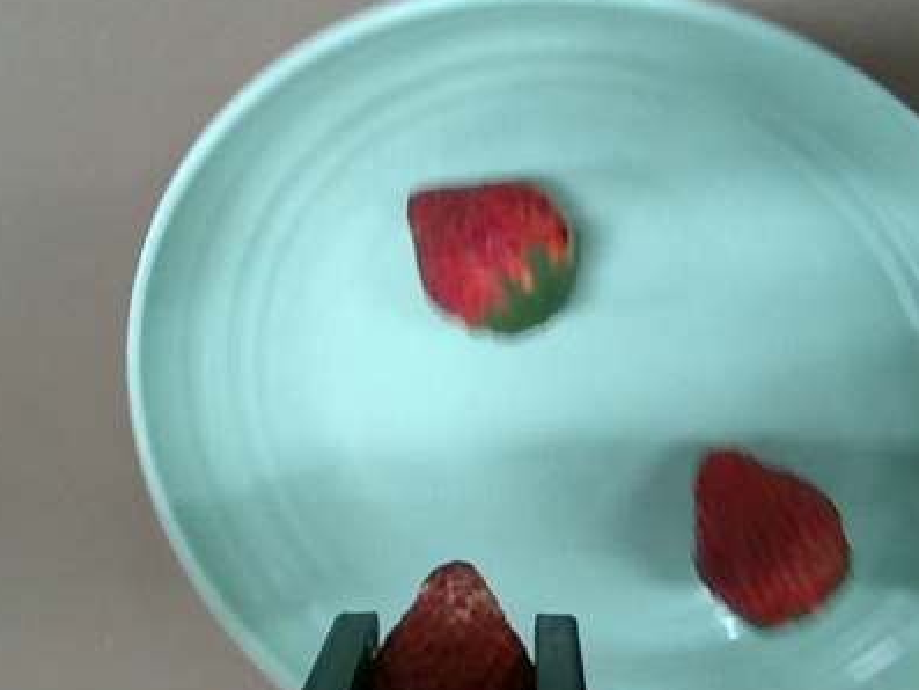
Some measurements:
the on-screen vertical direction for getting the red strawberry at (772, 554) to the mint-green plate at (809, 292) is up
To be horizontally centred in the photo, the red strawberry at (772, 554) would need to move left.
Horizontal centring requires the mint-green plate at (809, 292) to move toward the left.
